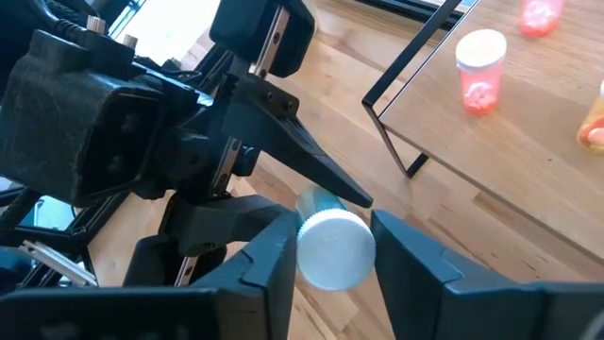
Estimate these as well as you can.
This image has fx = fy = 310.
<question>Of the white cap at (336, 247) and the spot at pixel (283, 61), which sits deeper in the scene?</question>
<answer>The spot at pixel (283, 61)</answer>
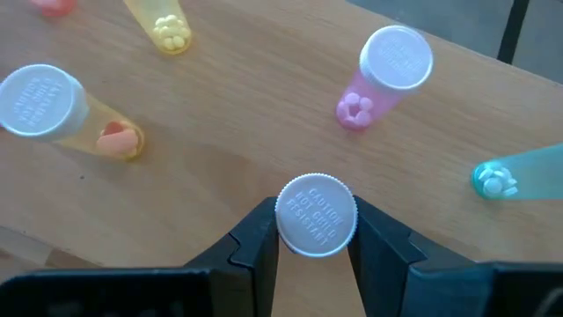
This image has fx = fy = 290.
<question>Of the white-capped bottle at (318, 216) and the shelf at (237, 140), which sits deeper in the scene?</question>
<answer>The shelf</answer>
